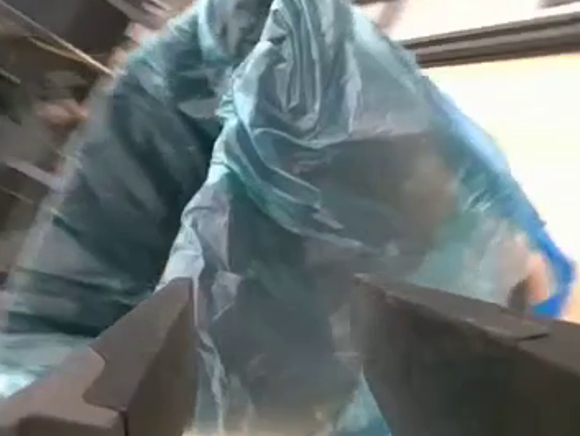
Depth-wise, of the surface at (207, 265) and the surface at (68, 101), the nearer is the surface at (207, 265).
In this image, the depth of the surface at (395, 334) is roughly 0.08 metres.
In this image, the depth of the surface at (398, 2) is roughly 1.98 metres.
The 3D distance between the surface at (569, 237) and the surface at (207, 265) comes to 0.25 metres.
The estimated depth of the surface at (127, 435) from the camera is 0.06 metres.
